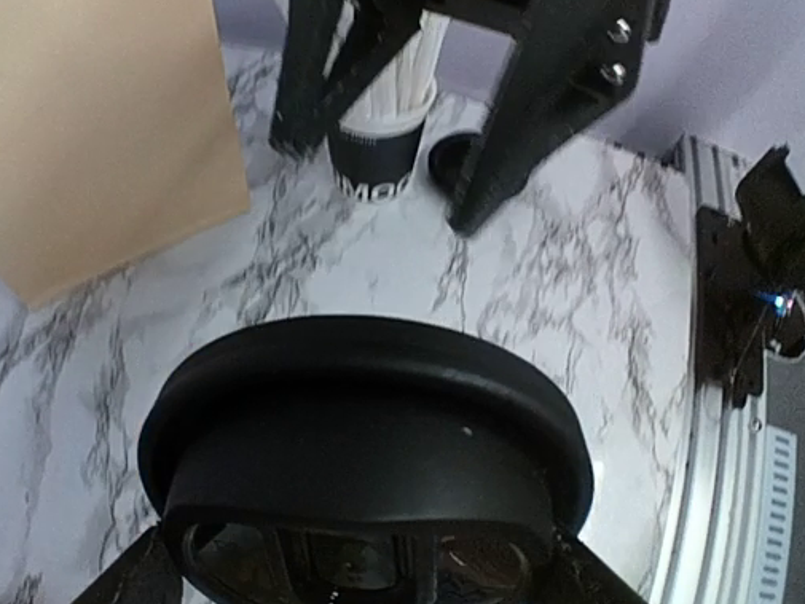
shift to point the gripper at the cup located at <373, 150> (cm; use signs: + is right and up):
+1.6, +0.7
